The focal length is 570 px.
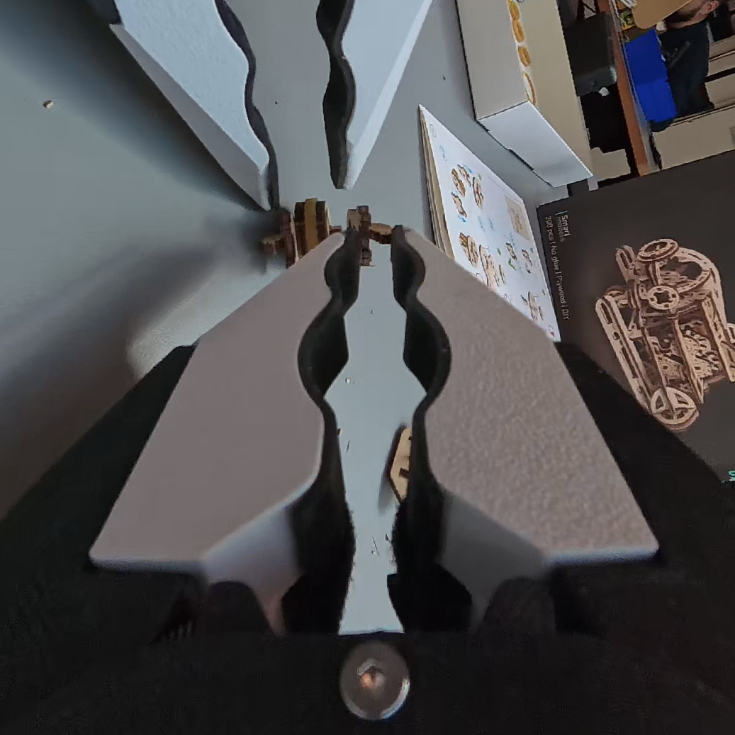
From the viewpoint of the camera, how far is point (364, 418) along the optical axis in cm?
19.3

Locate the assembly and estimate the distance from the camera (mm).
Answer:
[303,227], 158 mm

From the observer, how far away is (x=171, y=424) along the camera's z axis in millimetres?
84

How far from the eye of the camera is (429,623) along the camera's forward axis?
0.191m

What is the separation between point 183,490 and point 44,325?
5.6cm

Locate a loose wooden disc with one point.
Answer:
[402,456]

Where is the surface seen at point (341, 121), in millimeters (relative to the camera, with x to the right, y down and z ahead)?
(-6, -62, 133)

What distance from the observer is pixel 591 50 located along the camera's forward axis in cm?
53.7

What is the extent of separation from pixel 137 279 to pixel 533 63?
46.7cm

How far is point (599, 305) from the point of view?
388mm

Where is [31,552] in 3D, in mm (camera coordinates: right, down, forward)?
(-38, 20, 69)

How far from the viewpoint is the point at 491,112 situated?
32.1 cm

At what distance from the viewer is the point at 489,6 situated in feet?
1.037

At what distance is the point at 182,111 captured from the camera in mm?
121
